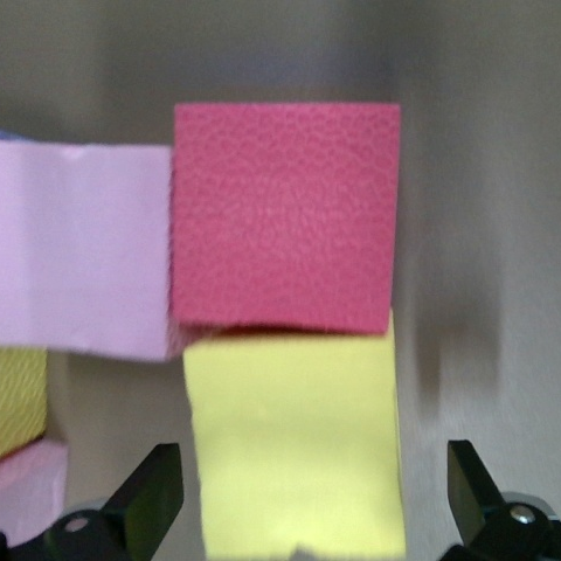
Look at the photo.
Suppose a coordinate system puts the yellow block near [293, 411] at a higher x than the pale pink block near [68, 221]. Toward which image side, right or left, does x increase?
Answer: Right.
If I tell a helper to swap the yellow block near [293, 411] with the pale pink block near [68, 221], in which direction would they carry the yellow block near [293, 411] across the image, right or left?
Answer: Left.
If this image were a map with north pointing down, which of the yellow block near [293, 411] or the pale pink block near [68, 221] would lie further north?
Answer: The yellow block.
